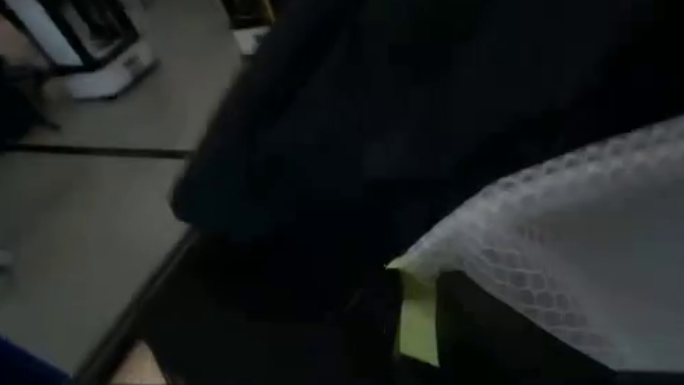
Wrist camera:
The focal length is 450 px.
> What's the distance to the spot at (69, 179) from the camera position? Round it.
Close to 107 in.
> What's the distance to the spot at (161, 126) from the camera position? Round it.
Close to 114 in.
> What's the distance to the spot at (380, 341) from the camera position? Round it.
Close to 3 in.
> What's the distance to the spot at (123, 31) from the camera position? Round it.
Close to 136 in.
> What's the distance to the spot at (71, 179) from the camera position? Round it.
Close to 107 in.
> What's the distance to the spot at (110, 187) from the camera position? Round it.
Close to 99 in.
